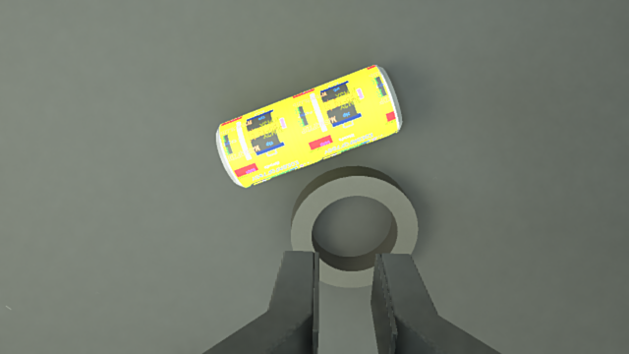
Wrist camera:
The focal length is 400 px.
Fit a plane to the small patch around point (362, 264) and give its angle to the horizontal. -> 90°
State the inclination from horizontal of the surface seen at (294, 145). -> 3°
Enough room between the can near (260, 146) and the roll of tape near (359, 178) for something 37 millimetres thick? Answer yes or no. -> no
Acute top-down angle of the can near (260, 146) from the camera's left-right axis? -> 21°
